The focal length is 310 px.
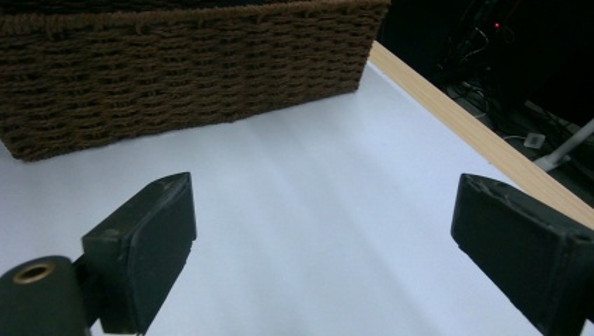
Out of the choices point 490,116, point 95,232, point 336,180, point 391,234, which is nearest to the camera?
point 95,232

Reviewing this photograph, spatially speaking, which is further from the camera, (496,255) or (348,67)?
(348,67)

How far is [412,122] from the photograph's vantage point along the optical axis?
396 millimetres

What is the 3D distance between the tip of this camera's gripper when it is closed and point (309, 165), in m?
0.20

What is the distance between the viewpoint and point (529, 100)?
1530 mm

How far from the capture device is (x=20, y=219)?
23.1cm

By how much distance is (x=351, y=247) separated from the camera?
0.26 meters

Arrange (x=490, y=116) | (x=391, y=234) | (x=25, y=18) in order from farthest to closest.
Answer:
(x=490, y=116)
(x=391, y=234)
(x=25, y=18)

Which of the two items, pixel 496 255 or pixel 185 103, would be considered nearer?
pixel 496 255

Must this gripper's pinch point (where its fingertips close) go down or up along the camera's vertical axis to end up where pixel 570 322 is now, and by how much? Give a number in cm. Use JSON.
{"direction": "down", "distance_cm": 2.5}

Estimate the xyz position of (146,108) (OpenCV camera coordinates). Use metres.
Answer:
(-0.138, -0.054, 0.279)

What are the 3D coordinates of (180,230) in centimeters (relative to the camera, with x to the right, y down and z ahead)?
(-3.1, 1.7, 8.1)

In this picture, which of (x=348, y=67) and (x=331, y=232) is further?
(x=348, y=67)

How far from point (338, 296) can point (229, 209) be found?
0.378 ft

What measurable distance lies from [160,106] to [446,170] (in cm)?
31.0

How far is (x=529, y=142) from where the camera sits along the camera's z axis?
1.45m

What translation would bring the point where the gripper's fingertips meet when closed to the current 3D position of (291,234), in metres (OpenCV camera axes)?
(-0.014, 0.051, 0.149)

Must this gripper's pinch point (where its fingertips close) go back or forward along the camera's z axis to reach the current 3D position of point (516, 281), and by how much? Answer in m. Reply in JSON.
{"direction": "back", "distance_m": 0.041}

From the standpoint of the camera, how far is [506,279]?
0.07 m

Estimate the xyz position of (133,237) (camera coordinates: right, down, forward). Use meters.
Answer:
(-0.032, 0.014, 0.060)

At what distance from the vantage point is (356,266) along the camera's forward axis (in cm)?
25.1

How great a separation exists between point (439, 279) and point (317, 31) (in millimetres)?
260

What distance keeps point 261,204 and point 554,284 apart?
230mm

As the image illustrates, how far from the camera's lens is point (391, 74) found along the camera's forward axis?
50.7 cm

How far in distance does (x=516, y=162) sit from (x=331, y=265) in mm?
328

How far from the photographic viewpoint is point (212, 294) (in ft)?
0.72

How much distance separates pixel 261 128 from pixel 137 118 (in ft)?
0.40
